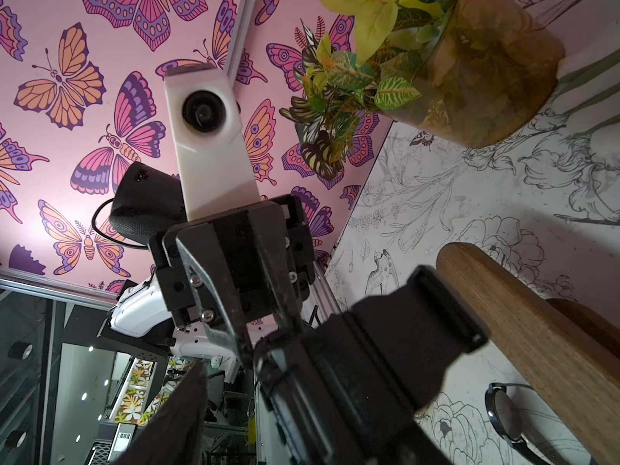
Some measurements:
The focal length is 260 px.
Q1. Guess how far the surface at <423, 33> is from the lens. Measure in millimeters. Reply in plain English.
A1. In camera coordinates, the surface at <423, 33> has a depth of 276 mm.

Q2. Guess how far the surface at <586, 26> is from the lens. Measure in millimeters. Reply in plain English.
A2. In camera coordinates, the surface at <586, 26> has a depth of 323 mm.

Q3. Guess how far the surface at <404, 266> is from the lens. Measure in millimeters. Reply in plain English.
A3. In camera coordinates, the surface at <404, 266> has a depth of 480 mm.

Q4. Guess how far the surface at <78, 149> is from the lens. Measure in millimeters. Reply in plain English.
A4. In camera coordinates, the surface at <78, 149> has a depth of 569 mm.

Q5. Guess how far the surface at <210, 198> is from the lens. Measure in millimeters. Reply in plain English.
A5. In camera coordinates, the surface at <210, 198> has a depth of 154 mm.

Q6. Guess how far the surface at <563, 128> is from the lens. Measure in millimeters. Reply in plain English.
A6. In camera coordinates, the surface at <563, 128> has a depth of 317 mm.

